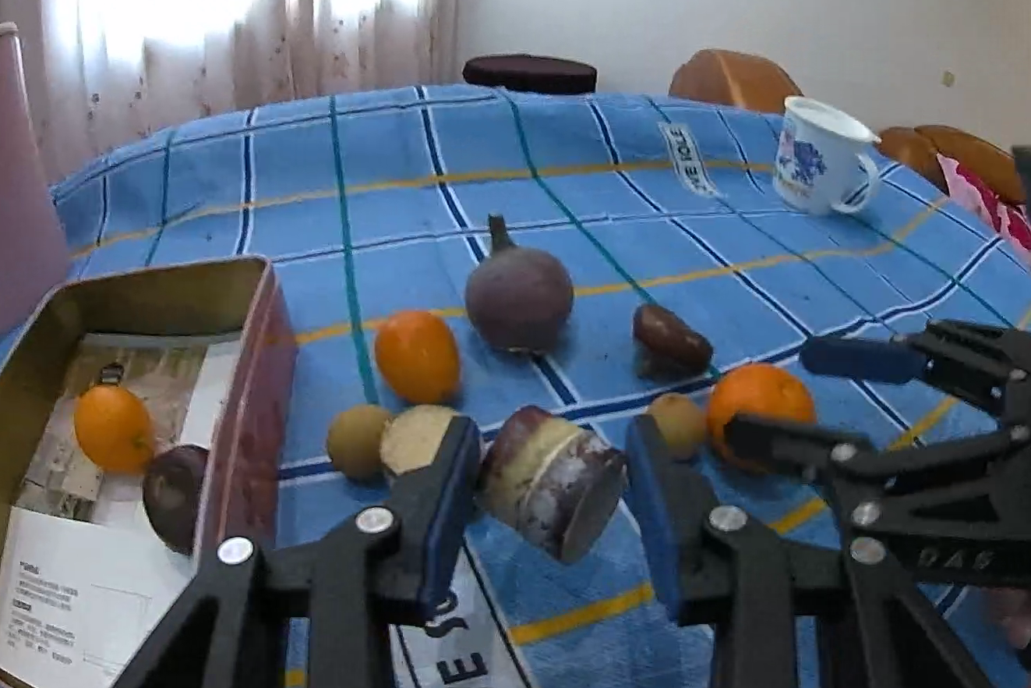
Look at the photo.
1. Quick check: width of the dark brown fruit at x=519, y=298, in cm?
4.6 cm.
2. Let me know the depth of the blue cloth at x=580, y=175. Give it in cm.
39.2 cm.
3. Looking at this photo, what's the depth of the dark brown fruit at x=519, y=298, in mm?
199 mm.
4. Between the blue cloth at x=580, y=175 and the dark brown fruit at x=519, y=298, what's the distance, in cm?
22.5 cm.
